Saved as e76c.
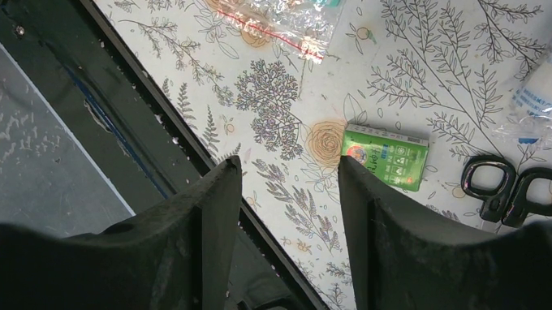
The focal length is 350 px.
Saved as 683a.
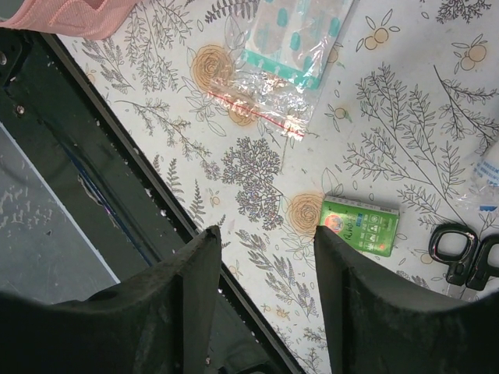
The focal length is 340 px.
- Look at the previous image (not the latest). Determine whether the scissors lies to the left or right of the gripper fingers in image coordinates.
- Right
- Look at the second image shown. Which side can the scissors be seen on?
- Right
